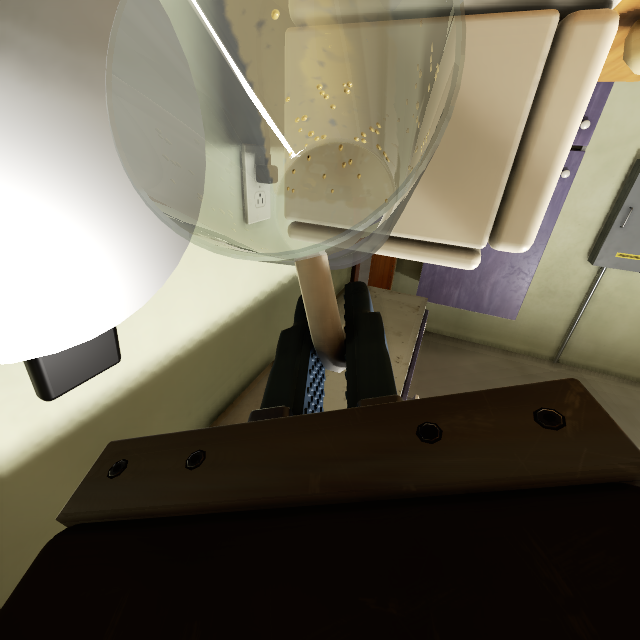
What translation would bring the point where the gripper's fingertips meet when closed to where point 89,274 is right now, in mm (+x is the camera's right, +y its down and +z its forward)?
(-153, -20, 40)

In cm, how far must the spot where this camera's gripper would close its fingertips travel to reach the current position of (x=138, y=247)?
15.7

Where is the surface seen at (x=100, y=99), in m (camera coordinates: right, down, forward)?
(-0.115, -0.116, 0.162)

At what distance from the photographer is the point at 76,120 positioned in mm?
156

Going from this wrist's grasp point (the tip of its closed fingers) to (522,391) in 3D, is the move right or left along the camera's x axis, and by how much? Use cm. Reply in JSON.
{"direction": "right", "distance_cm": 3.2}

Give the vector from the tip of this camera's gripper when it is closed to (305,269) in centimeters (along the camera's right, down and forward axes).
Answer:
(-1.3, -0.9, -4.9)

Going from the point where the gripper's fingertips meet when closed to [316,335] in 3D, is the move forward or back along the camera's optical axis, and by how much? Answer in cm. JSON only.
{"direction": "back", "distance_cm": 4.5}

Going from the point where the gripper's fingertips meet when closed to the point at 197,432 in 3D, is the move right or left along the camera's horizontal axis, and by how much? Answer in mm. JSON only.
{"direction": "left", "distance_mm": 38}

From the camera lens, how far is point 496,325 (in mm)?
2289

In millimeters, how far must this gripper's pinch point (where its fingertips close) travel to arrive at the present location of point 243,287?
423

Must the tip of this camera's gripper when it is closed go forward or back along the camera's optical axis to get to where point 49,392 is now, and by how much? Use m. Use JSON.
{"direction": "forward", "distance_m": 0.061}

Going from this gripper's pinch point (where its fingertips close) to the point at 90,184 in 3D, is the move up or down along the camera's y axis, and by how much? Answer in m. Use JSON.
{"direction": "up", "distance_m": 0.068}

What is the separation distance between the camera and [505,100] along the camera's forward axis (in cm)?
25.5

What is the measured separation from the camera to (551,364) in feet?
7.234

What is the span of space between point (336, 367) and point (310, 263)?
0.040 metres

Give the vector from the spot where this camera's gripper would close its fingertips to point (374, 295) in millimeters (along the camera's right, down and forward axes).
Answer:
(185, -79, 939)

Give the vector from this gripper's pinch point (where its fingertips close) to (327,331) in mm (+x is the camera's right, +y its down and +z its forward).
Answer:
(-5, 12, -46)

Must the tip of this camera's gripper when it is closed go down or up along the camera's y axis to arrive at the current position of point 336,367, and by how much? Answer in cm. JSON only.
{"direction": "down", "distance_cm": 2.6}
